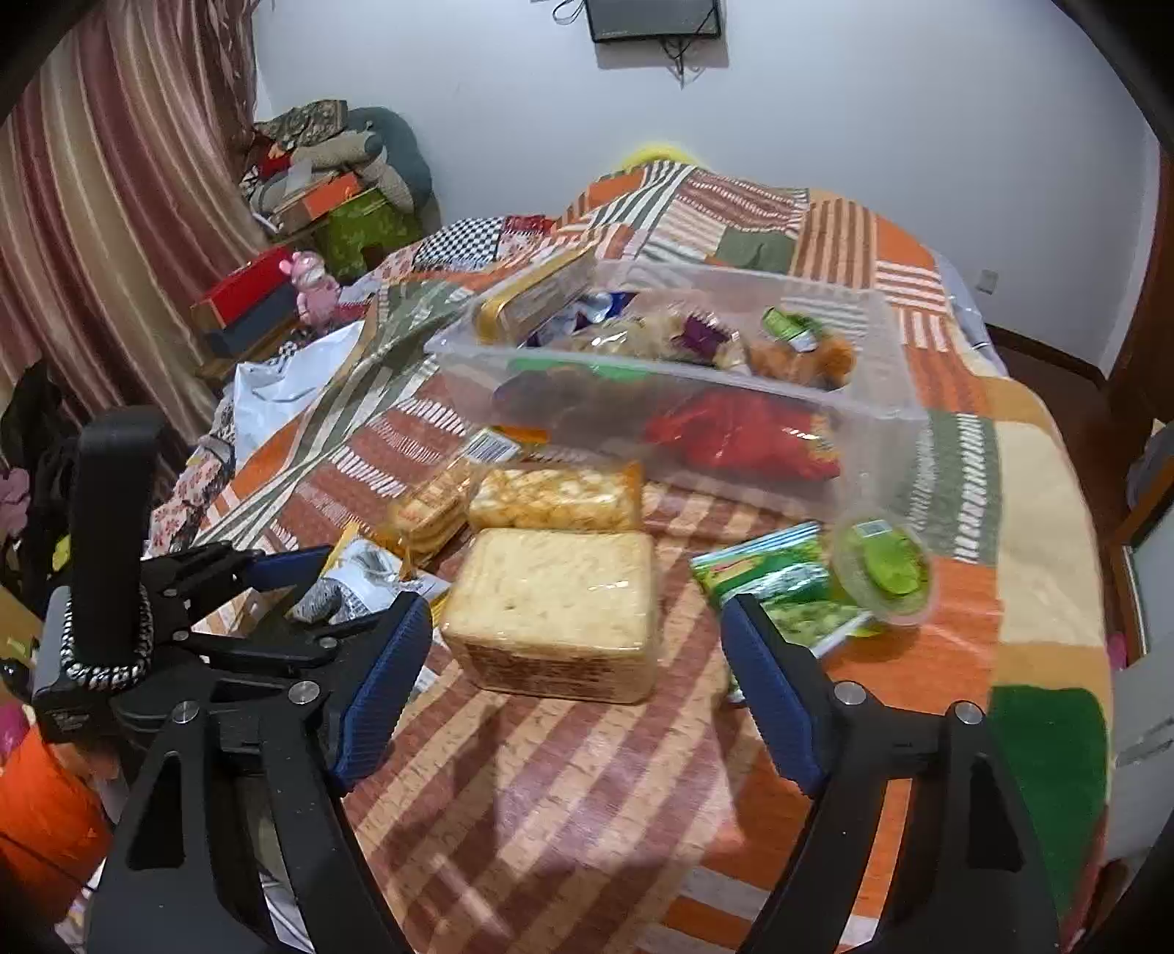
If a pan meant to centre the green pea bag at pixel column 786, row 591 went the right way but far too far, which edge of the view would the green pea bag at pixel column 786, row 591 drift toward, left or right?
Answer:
left
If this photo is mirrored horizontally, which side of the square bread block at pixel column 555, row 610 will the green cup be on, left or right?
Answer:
left
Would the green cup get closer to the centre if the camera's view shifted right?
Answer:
yes
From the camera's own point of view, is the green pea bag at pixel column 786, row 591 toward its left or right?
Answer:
right
